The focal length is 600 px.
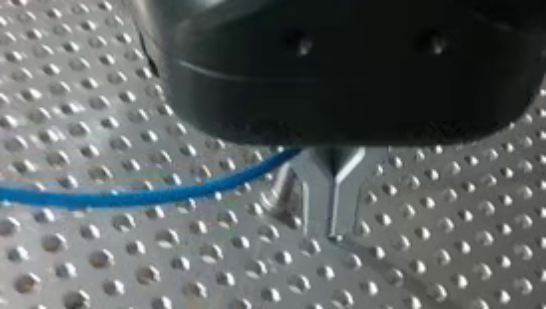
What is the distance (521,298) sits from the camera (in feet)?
0.90

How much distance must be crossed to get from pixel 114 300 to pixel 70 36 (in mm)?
157

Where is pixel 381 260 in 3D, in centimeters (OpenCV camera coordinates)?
(4.9, 4.8, 27.1)

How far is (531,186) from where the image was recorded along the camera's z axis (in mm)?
322

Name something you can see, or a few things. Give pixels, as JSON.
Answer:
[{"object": "blue cable", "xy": [54, 198]}]

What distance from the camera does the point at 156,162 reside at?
11.34 inches

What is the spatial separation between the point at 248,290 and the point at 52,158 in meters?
0.11

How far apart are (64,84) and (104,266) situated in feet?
0.34

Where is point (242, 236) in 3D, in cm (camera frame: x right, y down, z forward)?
(-1.4, 3.6, 26.5)

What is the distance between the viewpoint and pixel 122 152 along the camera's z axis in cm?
28.3

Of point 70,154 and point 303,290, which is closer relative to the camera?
point 303,290

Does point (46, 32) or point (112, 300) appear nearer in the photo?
point (112, 300)

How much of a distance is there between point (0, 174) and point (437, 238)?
0.652 ft

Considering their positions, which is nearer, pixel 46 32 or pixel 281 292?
pixel 281 292

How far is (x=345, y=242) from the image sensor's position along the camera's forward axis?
0.27 meters

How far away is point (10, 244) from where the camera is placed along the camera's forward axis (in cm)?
24.2

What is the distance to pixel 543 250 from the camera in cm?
29.4

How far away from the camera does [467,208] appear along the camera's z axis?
0.992ft
